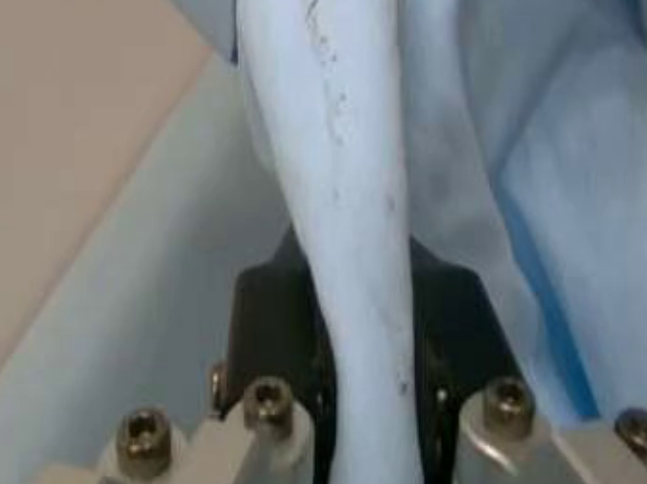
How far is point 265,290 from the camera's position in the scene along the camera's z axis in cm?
12.0

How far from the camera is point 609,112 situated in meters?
0.177

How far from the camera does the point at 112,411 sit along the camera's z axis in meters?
0.509

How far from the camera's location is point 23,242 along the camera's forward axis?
525 mm
